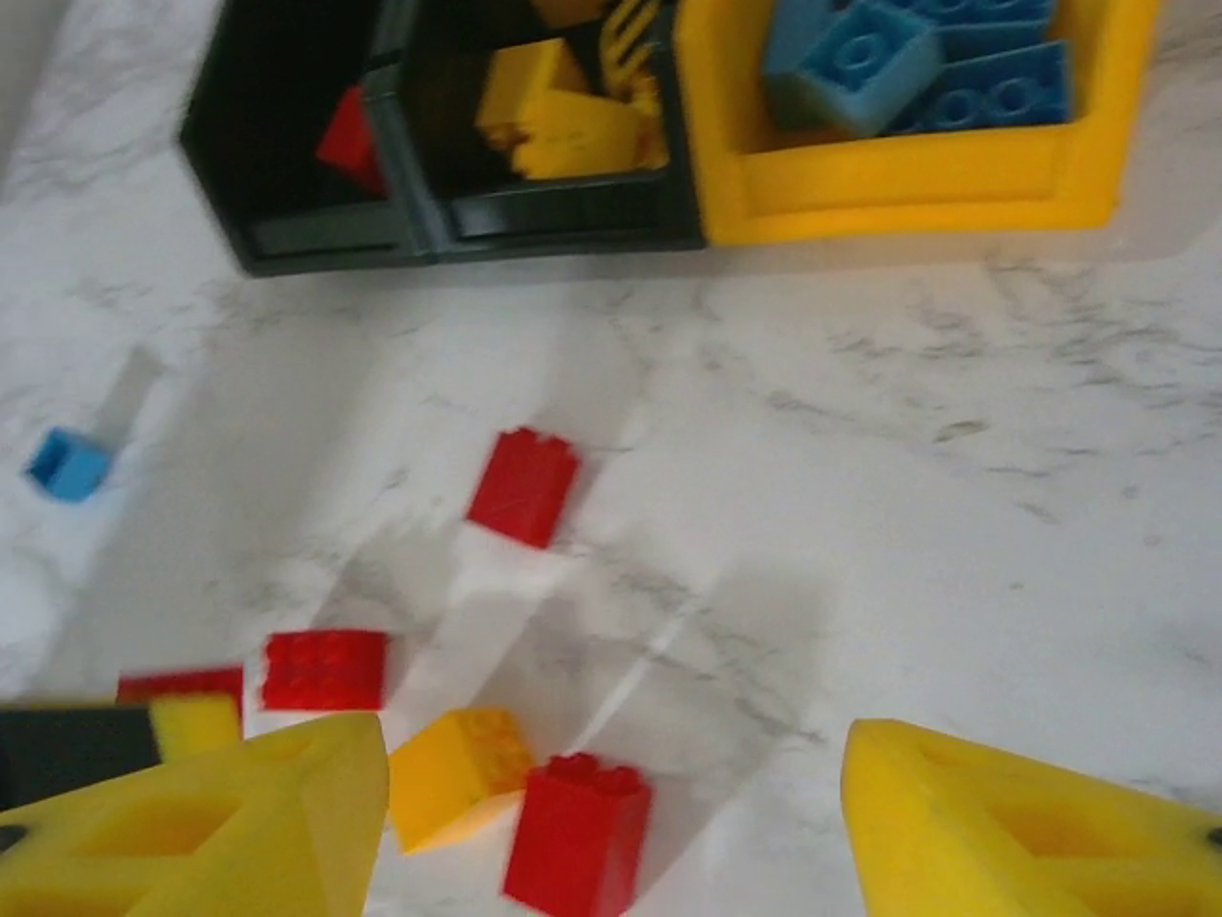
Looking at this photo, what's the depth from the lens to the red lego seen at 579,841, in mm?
Approximately 221 mm.

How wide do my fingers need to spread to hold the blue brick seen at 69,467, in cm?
Approximately 3.8 cm.

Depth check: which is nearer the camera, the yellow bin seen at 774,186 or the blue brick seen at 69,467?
The yellow bin.

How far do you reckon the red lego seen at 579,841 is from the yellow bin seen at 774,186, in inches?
Approximately 8.3 in.

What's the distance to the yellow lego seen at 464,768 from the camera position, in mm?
Approximately 243 mm.

